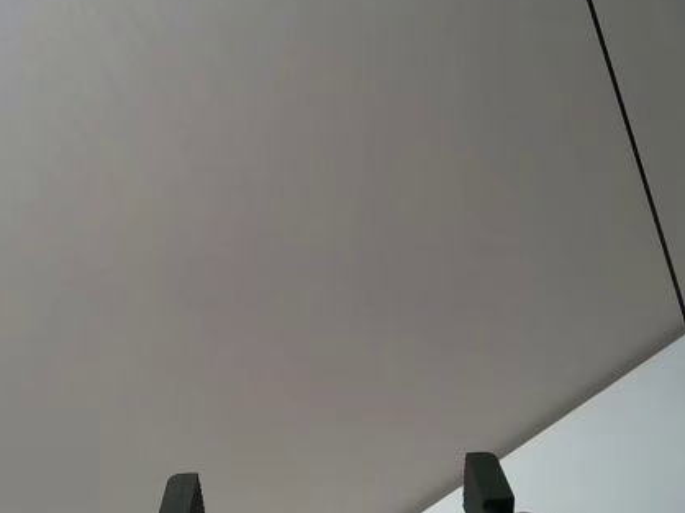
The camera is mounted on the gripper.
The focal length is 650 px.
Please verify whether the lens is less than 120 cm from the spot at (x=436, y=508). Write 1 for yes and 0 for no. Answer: 1
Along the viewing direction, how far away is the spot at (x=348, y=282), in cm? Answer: Estimated at 45.7 cm.
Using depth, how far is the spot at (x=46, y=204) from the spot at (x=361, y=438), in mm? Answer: Around 274 mm, point to point.
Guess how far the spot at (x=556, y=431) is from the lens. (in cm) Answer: The spot at (x=556, y=431) sits about 52.5 cm away.
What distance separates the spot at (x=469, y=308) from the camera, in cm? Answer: Roughly 49.5 cm.
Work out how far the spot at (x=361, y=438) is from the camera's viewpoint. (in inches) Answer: 19.0 in or so.
